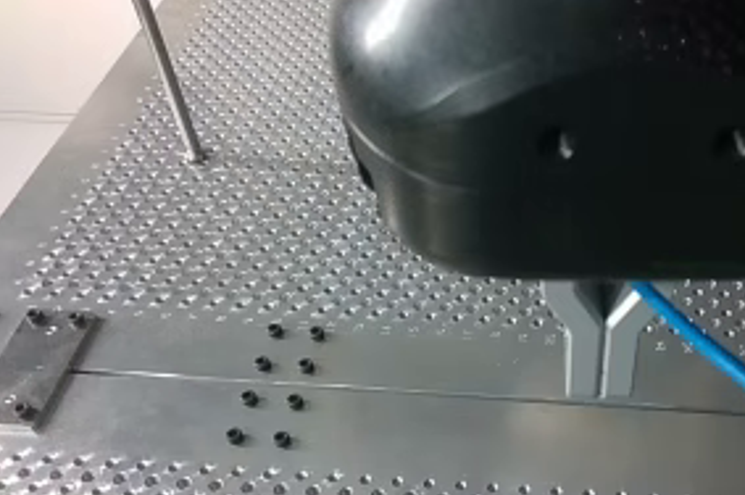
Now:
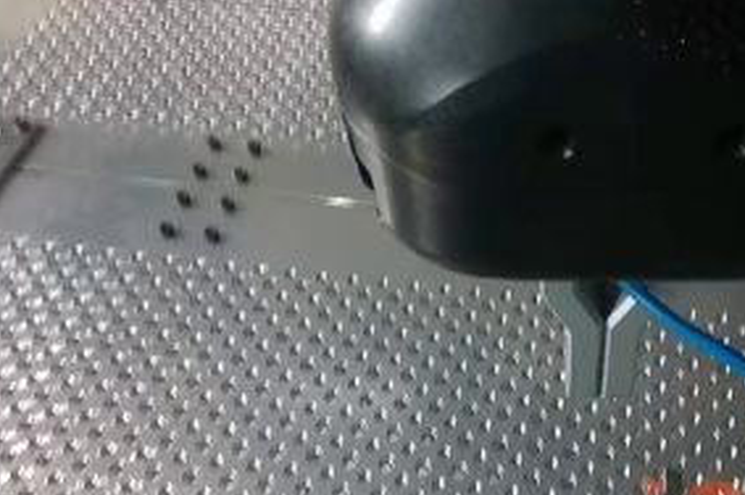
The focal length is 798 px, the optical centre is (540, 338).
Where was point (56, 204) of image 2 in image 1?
[119, 410]
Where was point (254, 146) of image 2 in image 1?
[316, 331]
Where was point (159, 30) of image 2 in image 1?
[207, 202]
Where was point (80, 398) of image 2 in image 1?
out of view
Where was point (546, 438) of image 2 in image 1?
out of view
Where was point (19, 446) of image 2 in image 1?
out of view
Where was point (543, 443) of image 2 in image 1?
out of view
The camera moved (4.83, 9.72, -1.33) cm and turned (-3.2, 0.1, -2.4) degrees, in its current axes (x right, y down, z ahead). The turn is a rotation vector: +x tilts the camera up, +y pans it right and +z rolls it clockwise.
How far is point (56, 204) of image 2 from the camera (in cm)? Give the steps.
Match in image 1: (119, 410)
Lens distortion: small
Corrected for the turn = (119, 410) rotated by (3.2, -0.1, 2.4) degrees = (117, 348)
Parallax in y = 348 − 204 = 144 px
Pixels from centre = 348 − 338 = 10 px
Depth = (focal length × move down − pixels from centre × move ahead) / parallax = (798 × 9.72 − 10 × (-1.33)) / 144 = (7756.56 − (-13.3)) / 144 = 7769.86 / 144 = 54.0 cm
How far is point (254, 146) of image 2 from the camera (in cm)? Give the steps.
Match in image 1: (316, 331)
Lens distortion: small
Corrected for the turn = (316, 331) rotated by (3.2, -0.1, 2.4) degrees = (315, 277)
Parallax in y = 277 − 146 = 131 px
Pixels from centre = 277 − 338 = -61 px
Depth = (focal length × move down − pixels from centre × move ahead) / parallax = (798 × 9.72 − (-61) × (-1.33)) / 131 = (7756.56 − 81.13) / 131 = 7675.43 / 131 = 58.6 cm
